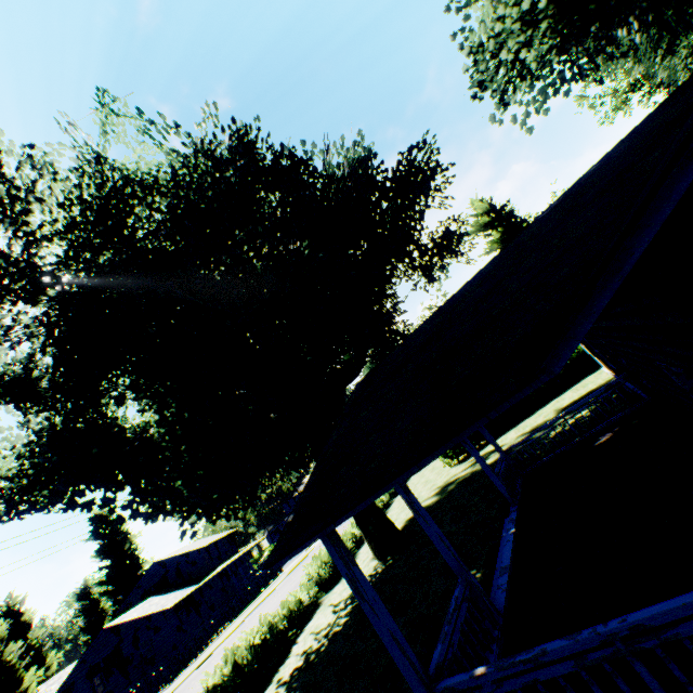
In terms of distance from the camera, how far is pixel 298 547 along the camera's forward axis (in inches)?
183

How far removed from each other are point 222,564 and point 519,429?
38.8 m

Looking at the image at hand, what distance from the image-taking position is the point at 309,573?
1903 centimetres

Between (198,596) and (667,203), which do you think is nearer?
(667,203)

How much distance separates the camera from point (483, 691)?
4145 mm

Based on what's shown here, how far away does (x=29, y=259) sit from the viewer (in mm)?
10055

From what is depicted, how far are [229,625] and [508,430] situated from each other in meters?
29.2

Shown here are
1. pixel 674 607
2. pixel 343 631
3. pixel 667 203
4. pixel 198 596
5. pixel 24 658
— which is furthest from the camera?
pixel 24 658

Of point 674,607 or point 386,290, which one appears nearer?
point 674,607

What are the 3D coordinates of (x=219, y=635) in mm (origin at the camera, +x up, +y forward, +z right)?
(-24360, 29250, -10740)

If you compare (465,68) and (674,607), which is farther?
(465,68)

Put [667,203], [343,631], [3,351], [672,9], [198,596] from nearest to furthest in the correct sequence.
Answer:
1. [667,203]
2. [3,351]
3. [343,631]
4. [672,9]
5. [198,596]

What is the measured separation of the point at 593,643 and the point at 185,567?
5268cm

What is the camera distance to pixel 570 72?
48.0ft

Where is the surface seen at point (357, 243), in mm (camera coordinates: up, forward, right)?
(5605, 18781, 616)

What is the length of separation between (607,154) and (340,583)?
20032 mm

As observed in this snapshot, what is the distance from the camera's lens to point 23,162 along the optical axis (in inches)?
480

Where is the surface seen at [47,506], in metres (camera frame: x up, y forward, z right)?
(-6.14, 13.32, -11.51)

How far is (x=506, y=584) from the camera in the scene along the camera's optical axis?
7.36 meters

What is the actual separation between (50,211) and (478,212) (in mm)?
39435

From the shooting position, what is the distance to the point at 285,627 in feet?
50.1

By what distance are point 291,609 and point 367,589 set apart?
1464cm

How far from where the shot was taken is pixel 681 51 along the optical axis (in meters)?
15.4
